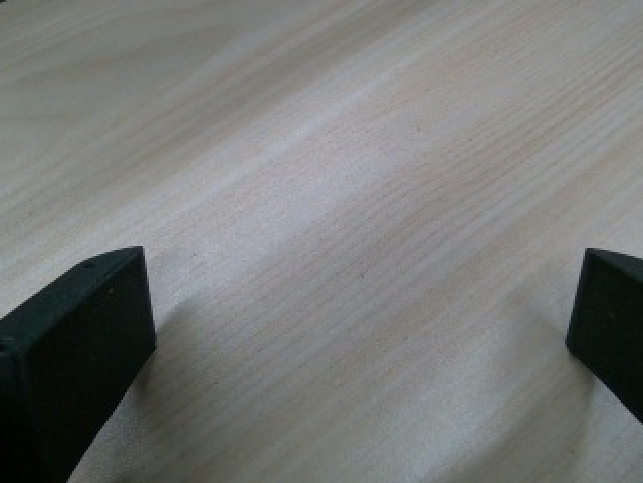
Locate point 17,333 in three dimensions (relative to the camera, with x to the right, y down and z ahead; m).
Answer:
(-0.047, 0.014, 0.067)

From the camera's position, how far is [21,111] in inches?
7.53

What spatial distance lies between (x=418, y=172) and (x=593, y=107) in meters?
0.089

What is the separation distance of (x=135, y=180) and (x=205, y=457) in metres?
0.109

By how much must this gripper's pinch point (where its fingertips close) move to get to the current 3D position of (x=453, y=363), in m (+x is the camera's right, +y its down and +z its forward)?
(0.032, 0.031, 0.023)

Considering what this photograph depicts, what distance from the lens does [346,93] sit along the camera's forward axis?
200 mm

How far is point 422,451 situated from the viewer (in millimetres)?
124

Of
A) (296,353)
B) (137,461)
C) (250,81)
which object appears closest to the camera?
(137,461)

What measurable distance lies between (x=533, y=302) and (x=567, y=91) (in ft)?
0.356

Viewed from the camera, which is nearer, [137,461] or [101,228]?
[137,461]

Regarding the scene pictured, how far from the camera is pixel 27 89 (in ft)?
0.644

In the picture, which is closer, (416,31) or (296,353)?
(296,353)

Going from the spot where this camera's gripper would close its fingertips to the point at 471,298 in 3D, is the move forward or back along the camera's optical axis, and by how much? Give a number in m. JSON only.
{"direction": "forward", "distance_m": 0.036}

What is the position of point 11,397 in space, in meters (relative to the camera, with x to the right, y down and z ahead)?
(-0.046, 0.023, 0.064)

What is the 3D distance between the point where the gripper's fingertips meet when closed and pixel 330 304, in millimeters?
41

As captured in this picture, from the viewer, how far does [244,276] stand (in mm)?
157

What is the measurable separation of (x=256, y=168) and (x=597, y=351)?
13.3 centimetres

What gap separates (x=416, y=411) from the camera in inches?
5.11

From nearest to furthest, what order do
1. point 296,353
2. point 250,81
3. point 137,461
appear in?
point 137,461 → point 296,353 → point 250,81

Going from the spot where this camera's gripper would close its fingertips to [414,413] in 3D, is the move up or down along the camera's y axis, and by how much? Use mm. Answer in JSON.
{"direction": "down", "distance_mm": 43}

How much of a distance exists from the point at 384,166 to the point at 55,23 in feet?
0.598

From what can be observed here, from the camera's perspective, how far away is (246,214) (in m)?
0.169

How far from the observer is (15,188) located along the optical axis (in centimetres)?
17.3

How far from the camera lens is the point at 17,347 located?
63 mm

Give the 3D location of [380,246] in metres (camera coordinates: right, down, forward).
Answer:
(0.022, 0.002, 0.163)

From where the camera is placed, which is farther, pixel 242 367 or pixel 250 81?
pixel 250 81

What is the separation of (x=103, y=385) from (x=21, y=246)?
0.350ft
